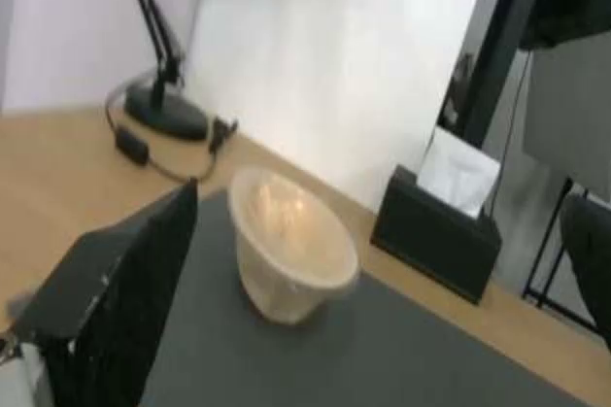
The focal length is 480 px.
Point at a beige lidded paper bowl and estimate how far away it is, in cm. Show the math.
Location: (292, 243)
Edge pixels: (238, 169), (324, 304)
Size in the image = √((324 − 238)² + (304 − 169)²) = 160 px
Actual size ≈ 17.3 cm
Depth = focal length × actual size ÷ size in the image = 480 × 17.3 ÷ 160 = 51.9 cm
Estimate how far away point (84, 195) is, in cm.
53.3
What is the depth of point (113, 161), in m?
0.625
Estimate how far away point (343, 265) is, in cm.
51.5
